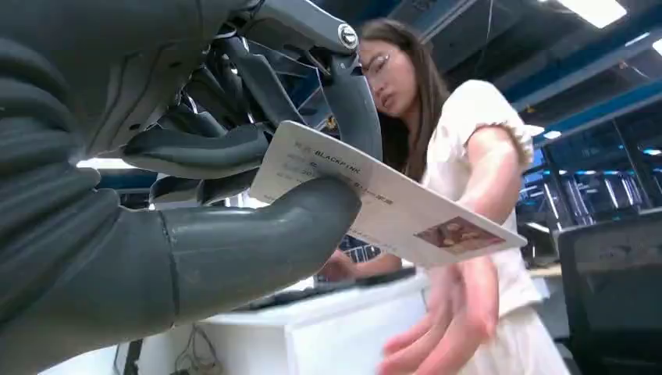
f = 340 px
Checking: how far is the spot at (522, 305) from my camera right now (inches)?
I'd estimate 22.1in.

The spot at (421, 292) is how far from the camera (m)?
I'd say 0.422m.

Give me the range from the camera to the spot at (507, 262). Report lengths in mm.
I'd say 600mm.

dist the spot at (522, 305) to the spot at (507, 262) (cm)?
About 7.5cm.

